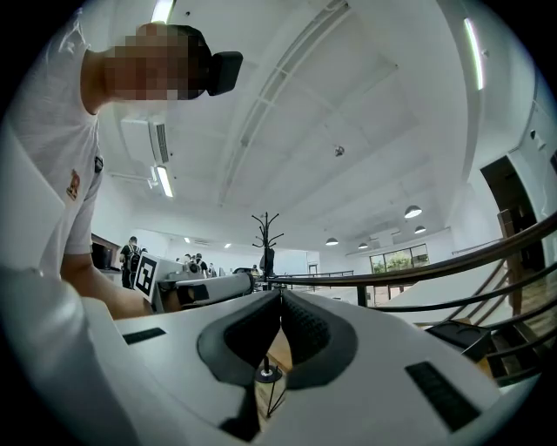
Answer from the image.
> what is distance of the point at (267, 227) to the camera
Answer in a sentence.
The image puts the point at (267, 227) at a depth of 1.8 m.
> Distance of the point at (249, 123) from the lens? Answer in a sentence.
Measured from the camera, the point at (249, 123) is 2.5 m away.
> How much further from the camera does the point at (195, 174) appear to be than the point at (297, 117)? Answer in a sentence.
The depth gap between the point at (297, 117) and the farther point at (195, 174) is 1.4 m.
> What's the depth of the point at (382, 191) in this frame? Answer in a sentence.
The point at (382, 191) has a depth from the camera of 4.7 m.
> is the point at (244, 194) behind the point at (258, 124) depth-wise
yes
